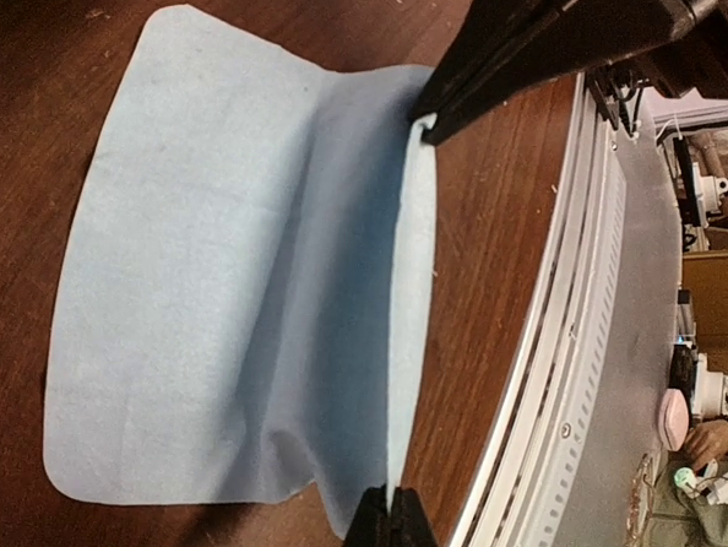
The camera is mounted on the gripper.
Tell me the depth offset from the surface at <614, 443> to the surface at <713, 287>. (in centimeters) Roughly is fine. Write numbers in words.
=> One hundred fifty-seven centimetres
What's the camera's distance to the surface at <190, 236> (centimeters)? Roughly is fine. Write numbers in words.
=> Ten centimetres
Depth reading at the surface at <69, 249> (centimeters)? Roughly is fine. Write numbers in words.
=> Eight centimetres
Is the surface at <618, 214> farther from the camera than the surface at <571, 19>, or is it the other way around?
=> The surface at <618, 214>
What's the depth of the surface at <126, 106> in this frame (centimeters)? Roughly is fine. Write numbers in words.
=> Nine centimetres
